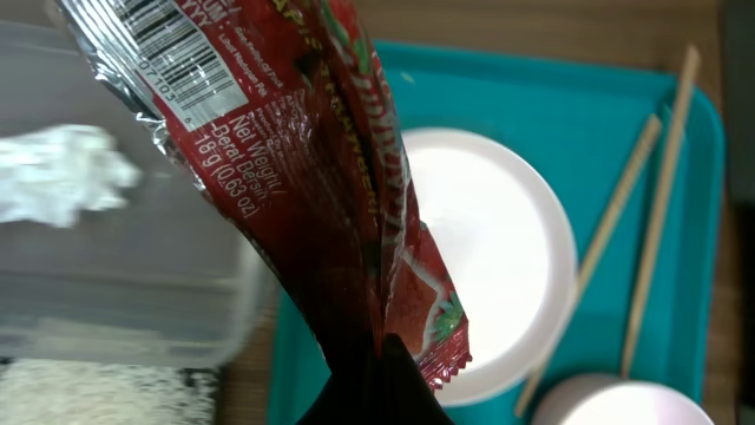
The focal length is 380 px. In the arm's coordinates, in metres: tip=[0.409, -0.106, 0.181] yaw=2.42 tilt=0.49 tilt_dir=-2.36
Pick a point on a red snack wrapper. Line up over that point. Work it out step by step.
Red snack wrapper: pixel (295, 154)
Spot straight below the gripper: (367, 269)
Gap right in the image ≈ -0.018 m
Gap up in the image ≈ 0.047 m
Image right, in the arm's axes = (cos(yaw), sin(yaw)) = (cos(2.42), sin(2.42)) = (-0.751, 0.661)
Image up, in the arm's axes = (-sin(yaw), cos(yaw)) = (-0.661, -0.751)
Move = gap right × image right + gap up × image up = -0.018 × (-0.751, 0.661) + 0.047 × (-0.661, -0.751) = (-0.018, -0.047) m
Goal = tip + move = (0.409, -0.106) + (-0.018, -0.047) = (0.391, -0.153) m
Distance to move = √((-0.018)² + (-0.047)²) = 0.050 m
Lined up before moving (within 0.02 m)? 0.050 ≥ 0.02, so no
